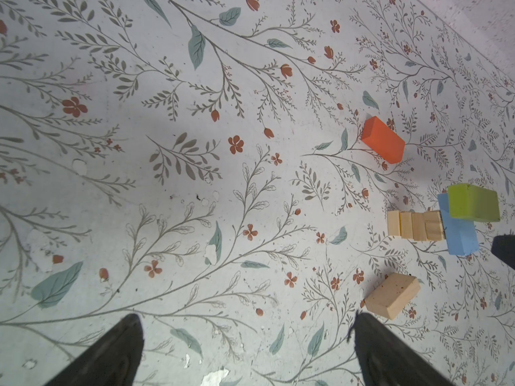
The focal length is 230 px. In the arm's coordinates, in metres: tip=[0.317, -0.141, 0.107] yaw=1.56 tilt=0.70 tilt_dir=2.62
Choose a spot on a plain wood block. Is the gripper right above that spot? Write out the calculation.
Plain wood block: at (398, 290)
Where the gripper would land: (201, 279)
Error right in the picture ≈ 0.215 m
Error up in the picture ≈ -0.024 m
Picture right, in the arm's axes = (cos(yaw), sin(yaw)) = (cos(1.56), sin(1.56)) = (0.011, 1.000)
Picture up, in the arm's axes = (-sin(yaw), cos(yaw)) = (-1.000, 0.011)
Move = error right × picture right + error up × picture up = 0.215 × (0.011, 1.000) + (-0.024) × (-1.000, 0.011) = (0.026, 0.215) m
New position = tip + move = (0.317, -0.141) + (0.026, 0.215) = (0.343, 0.074) m
Length of the move = √(0.026² + 0.215²) = 0.217 m
Lined up (within 0.02 m)? 0.217 ≥ 0.02, so no
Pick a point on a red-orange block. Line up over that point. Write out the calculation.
Red-orange block: at (380, 138)
Where the gripper would land: (201, 279)
Error right in the picture ≈ 0.215 m
Error up in the picture ≈ 0.145 m
Picture right, in the arm's axes = (cos(yaw), sin(yaw)) = (cos(1.56), sin(1.56)) = (0.011, 1.000)
Picture up, in the arm's axes = (-sin(yaw), cos(yaw)) = (-1.000, 0.011)
Move = error right × picture right + error up × picture up = 0.215 × (0.011, 1.000) + 0.145 × (-1.000, 0.011) = (-0.143, 0.217) m
New position = tip + move = (0.317, -0.141) + (-0.143, 0.217) = (0.174, 0.076) m
Length of the move = √((-0.143)² + 0.217²) = 0.260 m
Lined up to begin with (within 0.02 m)? 0.260 ≥ 0.02, so no
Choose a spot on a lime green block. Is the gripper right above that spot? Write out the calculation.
Lime green block: at (474, 203)
Where the gripper would land: (201, 279)
Error right in the picture ≈ 0.235 m
Error up in the picture ≈ 0.061 m
Picture right, in the arm's axes = (cos(yaw), sin(yaw)) = (cos(1.56), sin(1.56)) = (0.011, 1.000)
Picture up, in the arm's axes = (-sin(yaw), cos(yaw)) = (-1.000, 0.011)
Move = error right × picture right + error up × picture up = 0.235 × (0.011, 1.000) + 0.061 × (-1.000, 0.011) = (-0.058, 0.236) m
New position = tip + move = (0.317, -0.141) + (-0.058, 0.236) = (0.259, 0.095) m
Length of the move = √((-0.058)² + 0.236²) = 0.243 m
Lined up (within 0.02 m)? 0.243 ≥ 0.02, so no
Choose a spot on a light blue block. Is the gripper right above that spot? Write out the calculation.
Light blue block: at (460, 232)
Where the gripper would land: (201, 279)
Error right in the picture ≈ 0.244 m
Error up in the picture ≈ 0.036 m
Picture right, in the arm's axes = (cos(yaw), sin(yaw)) = (cos(1.56), sin(1.56)) = (0.011, 1.000)
Picture up, in the arm's axes = (-sin(yaw), cos(yaw)) = (-1.000, 0.011)
Move = error right × picture right + error up × picture up = 0.244 × (0.011, 1.000) + 0.036 × (-1.000, 0.011) = (-0.033, 0.244) m
New position = tip + move = (0.317, -0.141) + (-0.033, 0.244) = (0.284, 0.103) m
Length of the move = √((-0.033)² + 0.244²) = 0.246 m
Lined up (within 0.02 m)? 0.246 ≥ 0.02, so no
